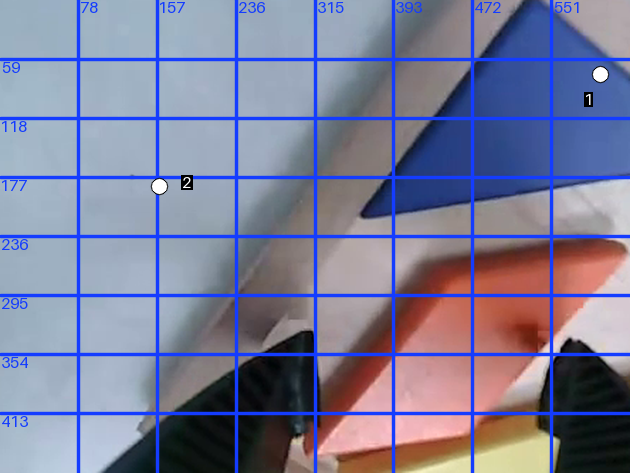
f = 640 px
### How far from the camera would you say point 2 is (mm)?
132

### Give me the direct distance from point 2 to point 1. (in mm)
88

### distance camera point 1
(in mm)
118

